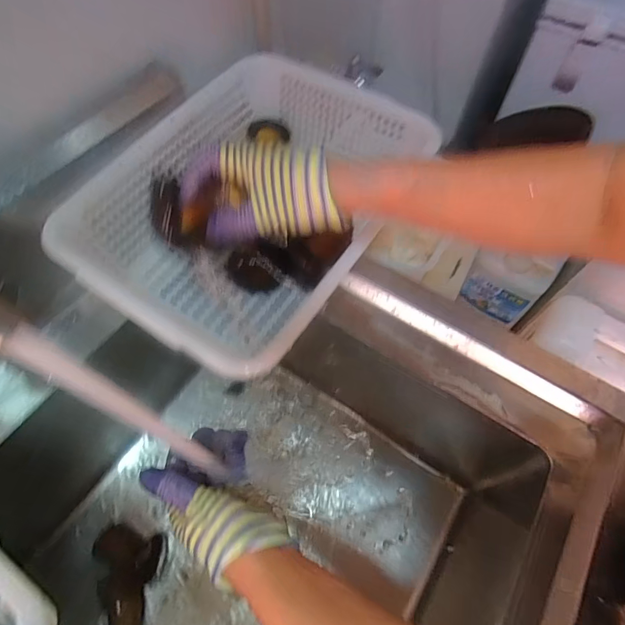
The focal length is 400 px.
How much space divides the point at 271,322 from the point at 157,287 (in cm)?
15.6

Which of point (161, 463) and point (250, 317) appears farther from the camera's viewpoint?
point (161, 463)

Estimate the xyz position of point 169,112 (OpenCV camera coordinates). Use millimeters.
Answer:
(-173, -240, 480)

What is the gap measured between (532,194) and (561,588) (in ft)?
1.145

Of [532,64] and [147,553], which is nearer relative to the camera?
[147,553]

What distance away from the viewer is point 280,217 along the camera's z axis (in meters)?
0.313

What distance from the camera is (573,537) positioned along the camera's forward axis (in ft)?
1.268

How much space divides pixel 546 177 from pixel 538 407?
26.6 centimetres

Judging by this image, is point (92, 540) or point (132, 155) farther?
point (92, 540)

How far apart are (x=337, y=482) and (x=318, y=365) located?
0.661 ft

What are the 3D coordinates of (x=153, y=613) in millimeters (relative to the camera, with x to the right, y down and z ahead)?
(-221, 418, 555)

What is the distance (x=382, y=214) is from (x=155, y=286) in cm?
31.4

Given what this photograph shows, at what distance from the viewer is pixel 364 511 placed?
2.065ft

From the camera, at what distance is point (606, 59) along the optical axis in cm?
86.5

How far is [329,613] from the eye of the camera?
10.98 inches

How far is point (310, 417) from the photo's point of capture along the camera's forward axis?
2.297 feet

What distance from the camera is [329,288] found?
37.4 cm

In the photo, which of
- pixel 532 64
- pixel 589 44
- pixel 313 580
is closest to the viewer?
pixel 313 580

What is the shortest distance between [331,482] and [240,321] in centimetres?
33.3

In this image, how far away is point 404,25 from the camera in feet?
3.704

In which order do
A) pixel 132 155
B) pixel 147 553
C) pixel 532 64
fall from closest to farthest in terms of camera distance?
pixel 132 155
pixel 147 553
pixel 532 64

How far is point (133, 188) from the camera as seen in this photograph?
0.477 metres

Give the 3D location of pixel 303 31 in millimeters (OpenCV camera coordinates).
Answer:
(-26, -807, 1142)
